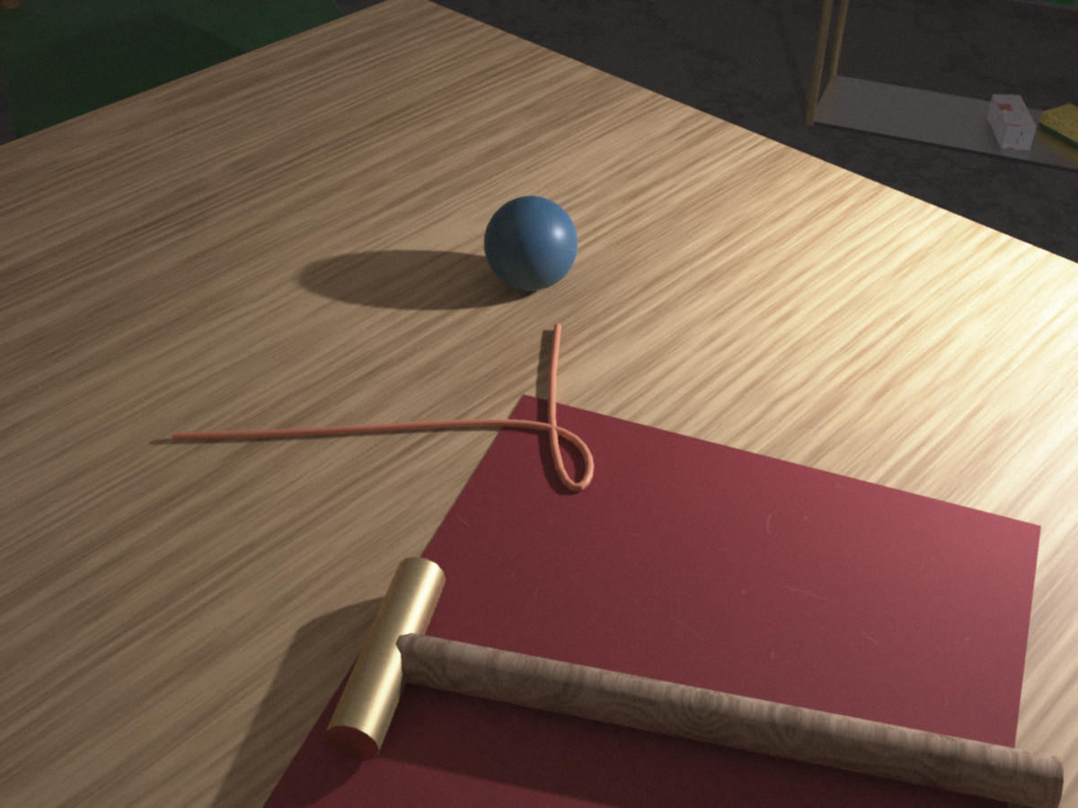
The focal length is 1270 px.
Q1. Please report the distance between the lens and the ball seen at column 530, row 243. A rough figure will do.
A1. 34 inches

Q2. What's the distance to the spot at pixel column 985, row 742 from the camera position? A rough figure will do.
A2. 23 inches

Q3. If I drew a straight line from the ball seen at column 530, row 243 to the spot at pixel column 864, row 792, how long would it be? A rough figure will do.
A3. 17 inches

